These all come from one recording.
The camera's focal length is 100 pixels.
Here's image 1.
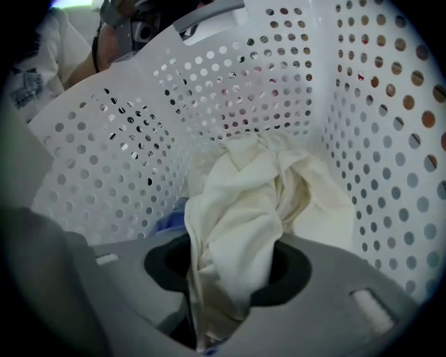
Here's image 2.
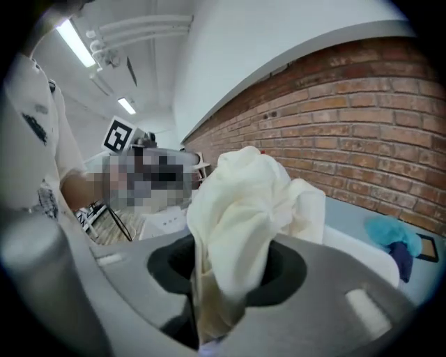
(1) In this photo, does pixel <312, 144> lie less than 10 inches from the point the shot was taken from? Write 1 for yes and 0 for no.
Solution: 0
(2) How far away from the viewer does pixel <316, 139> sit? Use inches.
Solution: 15.6
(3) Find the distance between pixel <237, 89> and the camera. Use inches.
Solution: 23.7
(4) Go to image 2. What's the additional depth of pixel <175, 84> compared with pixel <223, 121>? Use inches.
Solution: 35.9
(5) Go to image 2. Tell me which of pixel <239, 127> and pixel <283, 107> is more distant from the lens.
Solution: pixel <239, 127>
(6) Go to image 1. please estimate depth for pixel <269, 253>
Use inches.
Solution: 2.7
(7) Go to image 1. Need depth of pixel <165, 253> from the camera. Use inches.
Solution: 2.2
